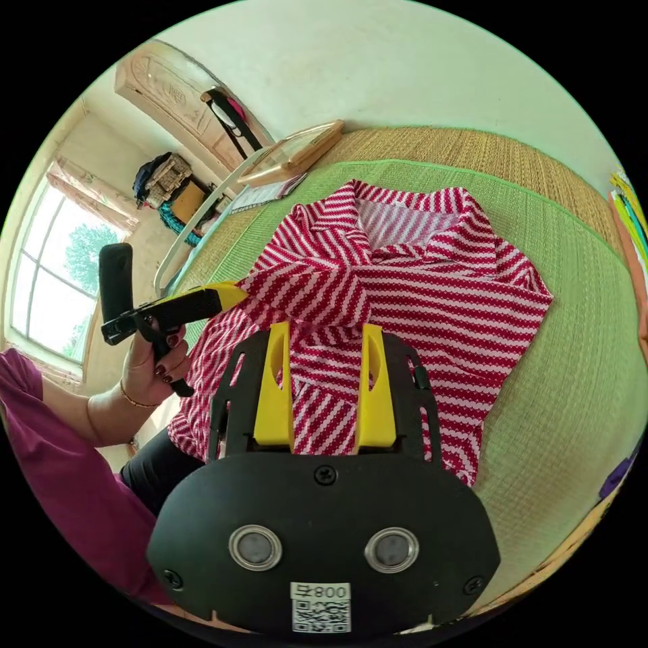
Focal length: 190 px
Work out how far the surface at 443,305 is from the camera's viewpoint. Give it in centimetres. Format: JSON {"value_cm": 18.9}
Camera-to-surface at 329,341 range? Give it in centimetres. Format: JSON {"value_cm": 22.7}
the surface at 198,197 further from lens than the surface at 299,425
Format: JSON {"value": true}
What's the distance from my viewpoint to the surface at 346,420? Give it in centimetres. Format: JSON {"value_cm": 20.3}
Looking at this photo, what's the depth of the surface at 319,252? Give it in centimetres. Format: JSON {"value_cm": 29.8}
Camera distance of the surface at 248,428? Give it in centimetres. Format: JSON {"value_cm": 6.2}
